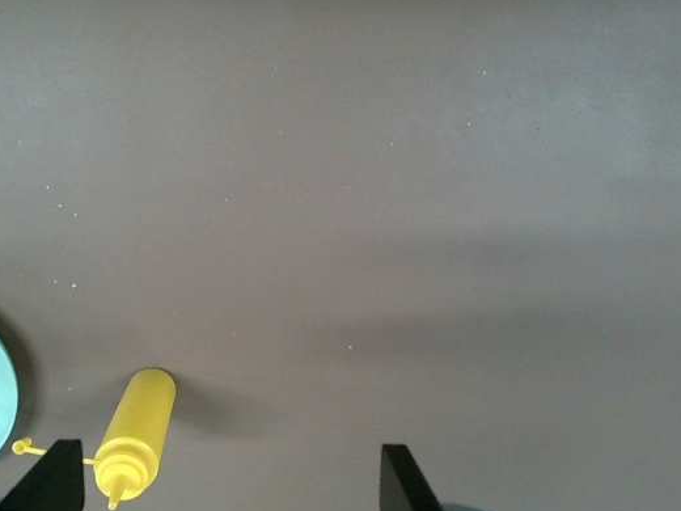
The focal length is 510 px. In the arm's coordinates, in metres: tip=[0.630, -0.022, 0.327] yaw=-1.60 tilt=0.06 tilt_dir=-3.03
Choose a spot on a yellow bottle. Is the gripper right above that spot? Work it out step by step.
Yellow bottle: pixel (126, 463)
Where the gripper would land: (252, 271)
Offset right in the picture: about -0.090 m
Offset up in the picture: about -0.113 m
Picture right, in the arm's axes = (cos(yaw), sin(yaw)) = (cos(-1.60), sin(-1.60)) = (-0.029, -1.000)
Picture up, in the arm's axes = (-sin(yaw), cos(yaw)) = (1.000, -0.029)
Move = offset right * picture right + offset up * picture up = -0.090 * (-0.029, -1.000) + (-0.113) * (1.000, -0.029) = (-0.110, 0.093) m
New position = tip + move = (0.630, -0.022) + (-0.110, 0.093) = (0.520, 0.071) m
Distance to move = sqrt((-0.110)^2 + 0.093^2) = 0.144 m
Lined up (within 0.02 m)? 0.144 >= 0.02, so no
